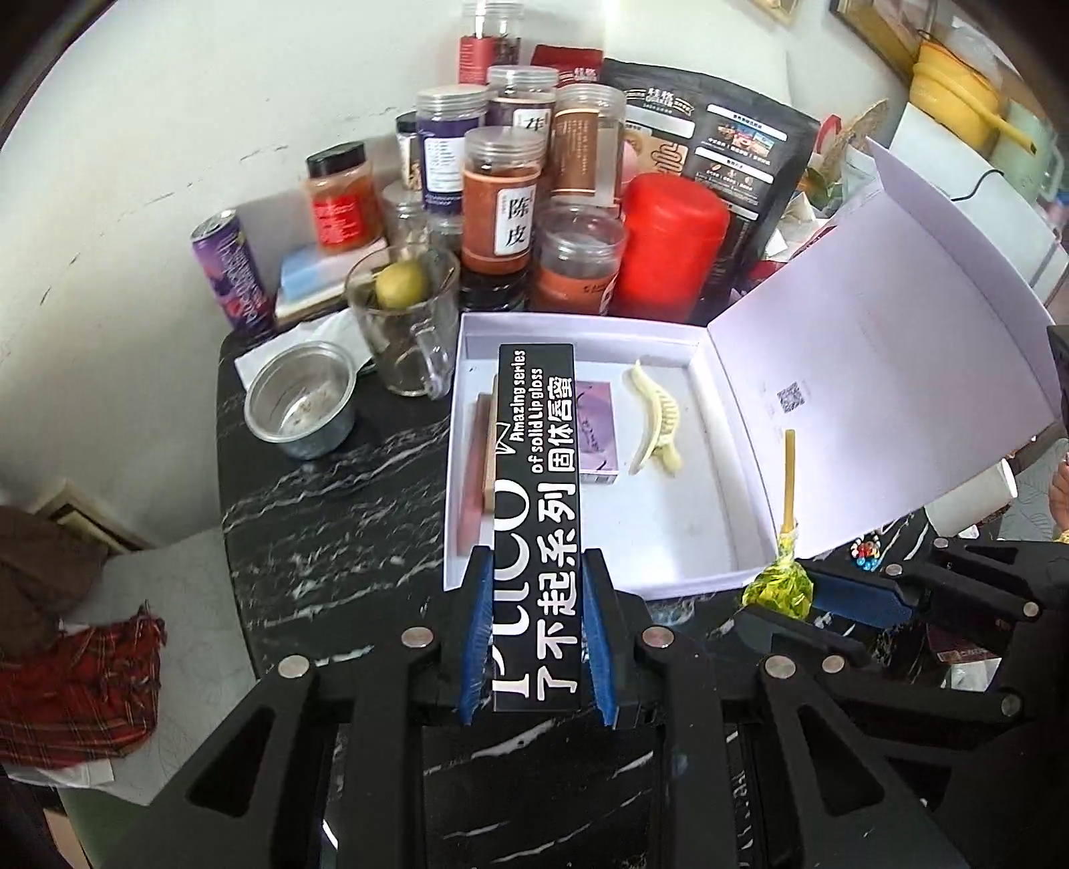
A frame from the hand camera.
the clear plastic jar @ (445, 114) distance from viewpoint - 23.1 cm
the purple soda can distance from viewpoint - 26.8 cm
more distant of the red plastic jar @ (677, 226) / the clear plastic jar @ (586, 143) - the red plastic jar
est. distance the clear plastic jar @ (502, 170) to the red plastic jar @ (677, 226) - 15.7 cm
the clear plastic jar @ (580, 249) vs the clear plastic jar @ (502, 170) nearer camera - the clear plastic jar @ (502, 170)
